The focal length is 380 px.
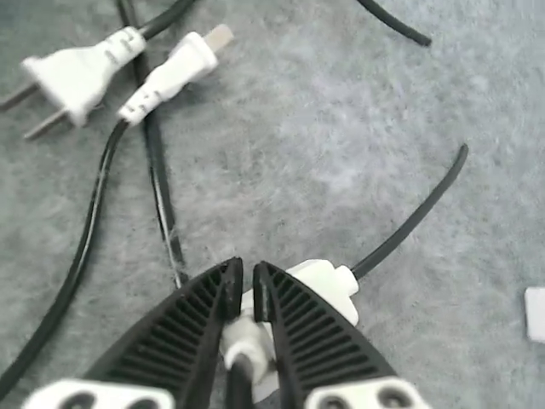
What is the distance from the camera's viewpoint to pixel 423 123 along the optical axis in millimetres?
209

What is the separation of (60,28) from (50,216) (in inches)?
2.63

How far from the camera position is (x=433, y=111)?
0.703 feet

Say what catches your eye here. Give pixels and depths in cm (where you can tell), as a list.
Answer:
- slim plug (174, 64): 13.5 cm
- white plug (242, 334)
- black cord stub (421, 211)
- spare plug (75, 78): 12.5 cm

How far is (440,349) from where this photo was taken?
18.6cm

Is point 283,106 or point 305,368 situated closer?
point 305,368

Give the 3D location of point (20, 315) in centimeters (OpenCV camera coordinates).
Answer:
(-8.0, 3.4, 11.8)

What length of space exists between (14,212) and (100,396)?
0.262ft

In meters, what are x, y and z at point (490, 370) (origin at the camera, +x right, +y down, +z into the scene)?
(0.108, 0.085, 0.197)

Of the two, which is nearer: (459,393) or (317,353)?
(317,353)

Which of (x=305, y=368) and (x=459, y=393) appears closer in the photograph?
(x=305, y=368)

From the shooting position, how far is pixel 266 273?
12.4 cm

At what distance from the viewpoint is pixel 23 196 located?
12.3cm

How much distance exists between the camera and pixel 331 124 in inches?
7.12

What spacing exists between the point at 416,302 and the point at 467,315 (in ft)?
0.11

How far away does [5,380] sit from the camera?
110 millimetres

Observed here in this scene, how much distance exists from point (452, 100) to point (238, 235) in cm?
15.4

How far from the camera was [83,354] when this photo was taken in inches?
4.86
